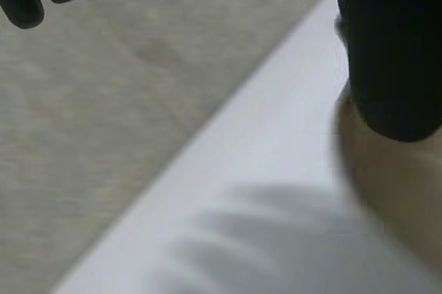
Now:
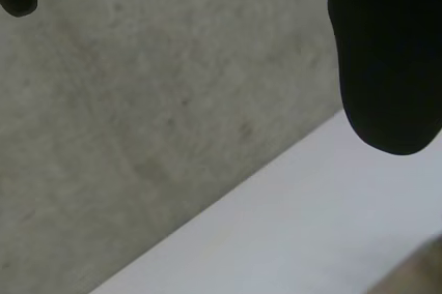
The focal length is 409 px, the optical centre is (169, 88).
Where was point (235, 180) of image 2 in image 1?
[264, 50]
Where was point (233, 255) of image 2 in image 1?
[303, 87]
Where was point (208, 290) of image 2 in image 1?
[285, 128]
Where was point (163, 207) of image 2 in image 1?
[186, 96]
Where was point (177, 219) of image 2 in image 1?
[208, 108]
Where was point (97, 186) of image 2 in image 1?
[94, 83]
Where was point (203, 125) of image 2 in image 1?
out of view
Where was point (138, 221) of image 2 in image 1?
[159, 118]
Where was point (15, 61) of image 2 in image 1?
out of view
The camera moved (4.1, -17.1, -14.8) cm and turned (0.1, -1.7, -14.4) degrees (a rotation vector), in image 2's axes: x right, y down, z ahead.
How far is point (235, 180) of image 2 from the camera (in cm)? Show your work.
Same point in image 1: (264, 50)
Lens distortion: small
With the camera's turn undone = (264, 50) rotated by (-0.1, 1.7, 14.4) degrees = (283, 77)
Disparity in y = 77 - 180 = -103 px
Pixels from centre = 77 - 88 = -11 px
Depth = (focal length * move down - pixels from centre * move ahead) / disparity = (409 * (-17.1) - (-11) * (-14.8)) / (-103) = (-6993.9 - 162.8) / (-103) = -7156.7 / (-103) = 69.5 cm
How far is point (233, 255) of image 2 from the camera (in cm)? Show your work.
Same point in image 1: (303, 87)
Lens distortion: small
With the camera's turn undone = (303, 87) rotated by (-0.1, 1.7, 14.4) degrees = (312, 123)
Disparity in y = 123 - 255 = -132 px
Pixels from centre = 123 - 88 = 35 px
Depth = (focal length * move down - pixels from centre * move ahead) / disparity = (409 * (-17.1) - 35 * (-14.8)) / (-132) = (-6993.9 - (-518)) / (-132) = -6475.9 / (-132) = 49.1 cm
